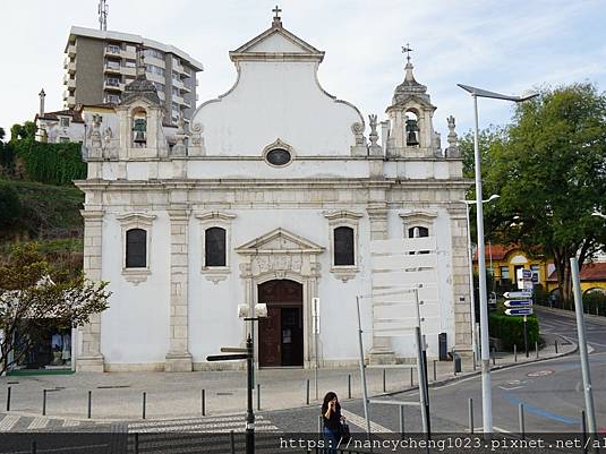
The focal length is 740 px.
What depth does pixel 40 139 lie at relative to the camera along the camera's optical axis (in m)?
65.7

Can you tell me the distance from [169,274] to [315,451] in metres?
19.6

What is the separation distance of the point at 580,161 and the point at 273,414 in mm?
35230

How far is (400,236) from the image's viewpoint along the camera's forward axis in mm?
31765

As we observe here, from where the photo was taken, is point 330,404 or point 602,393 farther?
point 602,393

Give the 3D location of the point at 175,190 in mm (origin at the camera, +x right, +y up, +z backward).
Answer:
(-5380, 1524, -31115)

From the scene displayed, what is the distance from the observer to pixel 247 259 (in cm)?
3092

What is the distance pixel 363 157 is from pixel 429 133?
3.38 meters

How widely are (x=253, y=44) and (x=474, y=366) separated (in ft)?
53.8

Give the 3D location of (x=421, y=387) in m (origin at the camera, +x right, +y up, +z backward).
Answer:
(1.99, -2.69, -12.36)

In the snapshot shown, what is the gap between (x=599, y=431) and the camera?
15.5 metres

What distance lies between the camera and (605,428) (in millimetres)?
15928

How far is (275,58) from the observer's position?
32.2 meters

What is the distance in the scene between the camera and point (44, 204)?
5608cm

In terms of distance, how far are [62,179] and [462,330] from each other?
42.5 meters

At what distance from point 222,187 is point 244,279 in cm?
398

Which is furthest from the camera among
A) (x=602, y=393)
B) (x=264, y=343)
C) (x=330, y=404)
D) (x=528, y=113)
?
(x=528, y=113)

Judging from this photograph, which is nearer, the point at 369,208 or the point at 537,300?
the point at 369,208

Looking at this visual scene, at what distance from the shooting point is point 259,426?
17598mm

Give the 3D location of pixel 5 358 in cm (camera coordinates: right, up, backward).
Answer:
(-553, -244, -1376)

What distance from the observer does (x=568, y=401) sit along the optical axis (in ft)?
65.7

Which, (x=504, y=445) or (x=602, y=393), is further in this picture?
(x=602, y=393)

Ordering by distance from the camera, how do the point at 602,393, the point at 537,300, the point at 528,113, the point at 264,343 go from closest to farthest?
1. the point at 602,393
2. the point at 264,343
3. the point at 528,113
4. the point at 537,300
